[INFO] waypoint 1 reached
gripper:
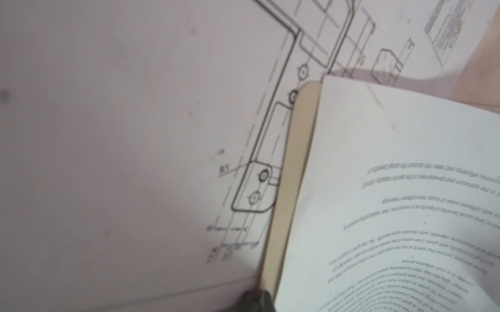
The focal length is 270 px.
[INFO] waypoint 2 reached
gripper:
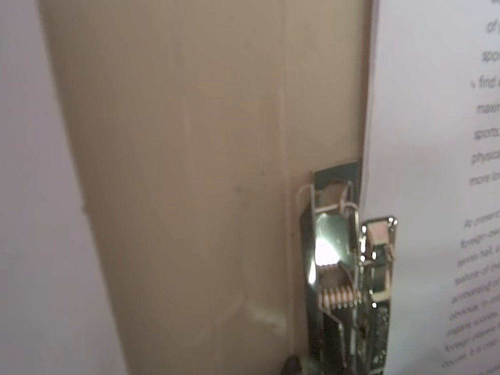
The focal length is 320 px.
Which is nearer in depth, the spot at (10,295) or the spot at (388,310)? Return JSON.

{"estimate": "spot at (10,295)"}

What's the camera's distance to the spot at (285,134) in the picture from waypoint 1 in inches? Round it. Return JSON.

{"estimate_in": 3}

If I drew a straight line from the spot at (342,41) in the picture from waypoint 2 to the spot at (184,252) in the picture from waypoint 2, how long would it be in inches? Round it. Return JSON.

{"estimate_in": 2}

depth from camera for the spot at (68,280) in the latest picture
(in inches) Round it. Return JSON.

{"estimate_in": 3}

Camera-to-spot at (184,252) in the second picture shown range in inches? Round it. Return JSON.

{"estimate_in": 3}

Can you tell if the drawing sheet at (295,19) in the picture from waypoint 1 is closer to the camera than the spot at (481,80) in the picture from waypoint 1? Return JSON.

{"estimate": true}

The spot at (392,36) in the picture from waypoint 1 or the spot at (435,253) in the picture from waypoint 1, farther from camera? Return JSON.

{"estimate": "spot at (435,253) in the picture from waypoint 1"}

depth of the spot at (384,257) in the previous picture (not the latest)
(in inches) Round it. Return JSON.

{"estimate_in": 6}

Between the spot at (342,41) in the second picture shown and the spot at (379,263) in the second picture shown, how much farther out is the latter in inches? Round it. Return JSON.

{"estimate_in": 1}

